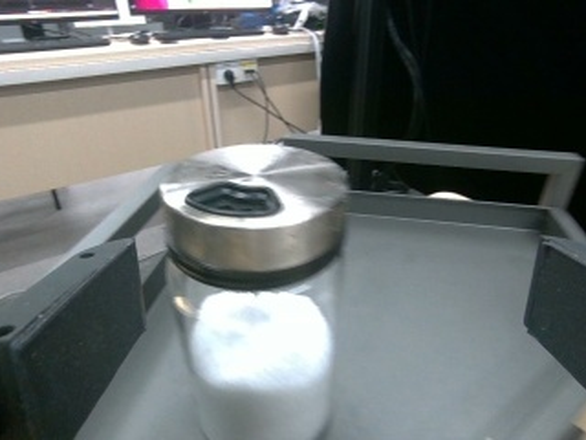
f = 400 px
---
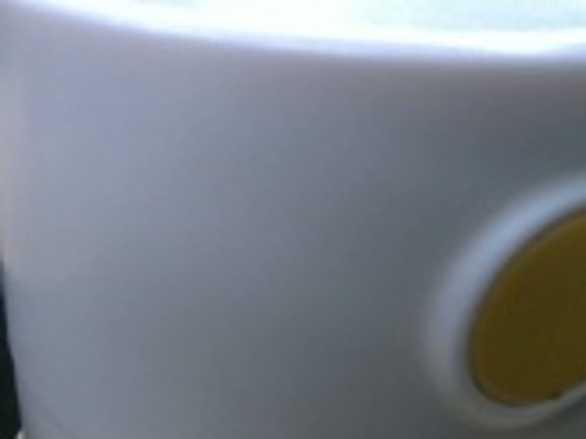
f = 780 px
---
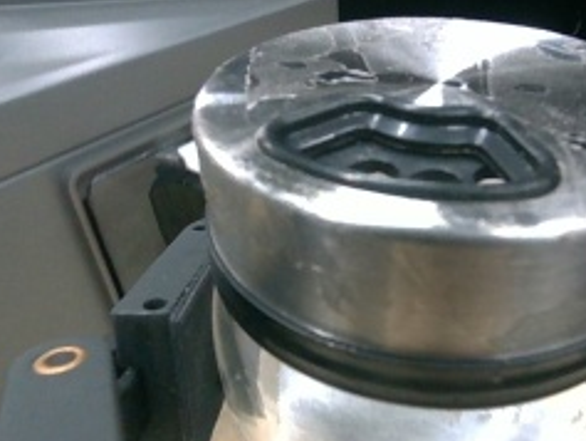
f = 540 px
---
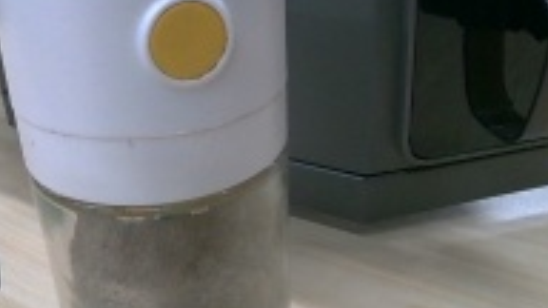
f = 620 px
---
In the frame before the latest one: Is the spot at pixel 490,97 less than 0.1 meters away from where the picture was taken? yes
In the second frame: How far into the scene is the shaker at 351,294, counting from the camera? Looks like 0.05 meters.
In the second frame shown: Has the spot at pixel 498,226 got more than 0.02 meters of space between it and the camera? yes
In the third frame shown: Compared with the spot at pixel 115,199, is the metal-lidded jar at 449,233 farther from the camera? no
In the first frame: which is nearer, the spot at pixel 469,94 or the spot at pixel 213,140 The spot at pixel 469,94, by the look of it.
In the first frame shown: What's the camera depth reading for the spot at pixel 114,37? About 1.59 meters from the camera.
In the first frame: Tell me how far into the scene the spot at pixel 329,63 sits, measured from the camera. That's 1.27 meters.
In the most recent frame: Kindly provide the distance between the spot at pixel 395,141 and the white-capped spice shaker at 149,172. It's about 0.12 meters.
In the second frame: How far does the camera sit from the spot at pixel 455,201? Maybe 0.04 meters.
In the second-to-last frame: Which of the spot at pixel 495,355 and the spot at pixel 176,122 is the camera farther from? The spot at pixel 176,122 is the more distant one.
